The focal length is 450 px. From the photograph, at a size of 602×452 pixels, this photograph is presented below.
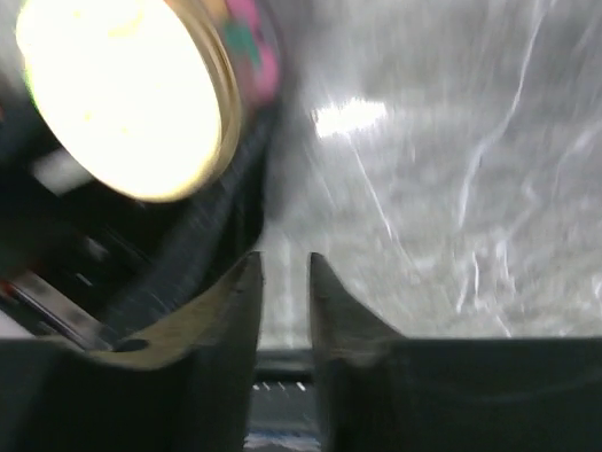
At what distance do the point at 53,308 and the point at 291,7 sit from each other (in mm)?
157

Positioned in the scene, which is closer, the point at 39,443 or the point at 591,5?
the point at 39,443

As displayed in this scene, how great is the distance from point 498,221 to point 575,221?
0.03 metres

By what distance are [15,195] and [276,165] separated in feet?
0.40

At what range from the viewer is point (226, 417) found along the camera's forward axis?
0.07m

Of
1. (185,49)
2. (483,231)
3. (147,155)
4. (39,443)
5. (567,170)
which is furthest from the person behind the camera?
(483,231)

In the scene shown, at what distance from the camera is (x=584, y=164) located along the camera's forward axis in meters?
0.19

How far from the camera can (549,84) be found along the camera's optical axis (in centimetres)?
17.3

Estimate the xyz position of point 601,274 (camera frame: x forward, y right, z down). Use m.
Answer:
(0.211, 0.141, 0.023)

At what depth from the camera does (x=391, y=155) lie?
21.0 centimetres

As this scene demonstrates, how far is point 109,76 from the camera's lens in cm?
15.3

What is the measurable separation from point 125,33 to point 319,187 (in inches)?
4.75

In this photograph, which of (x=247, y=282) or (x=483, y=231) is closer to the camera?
(x=247, y=282)

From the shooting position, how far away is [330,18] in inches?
7.27

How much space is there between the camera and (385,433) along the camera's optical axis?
33 mm

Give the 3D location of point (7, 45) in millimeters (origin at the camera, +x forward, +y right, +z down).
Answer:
(246, -164, -101)

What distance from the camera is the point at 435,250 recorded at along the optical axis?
233 millimetres

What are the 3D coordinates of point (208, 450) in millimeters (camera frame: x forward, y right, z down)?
(69, -14, 34)

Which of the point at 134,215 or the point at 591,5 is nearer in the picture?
the point at 591,5

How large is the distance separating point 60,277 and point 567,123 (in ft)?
0.71

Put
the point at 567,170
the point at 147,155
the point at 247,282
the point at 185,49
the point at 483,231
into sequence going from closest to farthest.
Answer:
the point at 247,282, the point at 185,49, the point at 147,155, the point at 567,170, the point at 483,231

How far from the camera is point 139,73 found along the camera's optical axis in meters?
0.15

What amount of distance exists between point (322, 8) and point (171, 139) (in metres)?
0.08
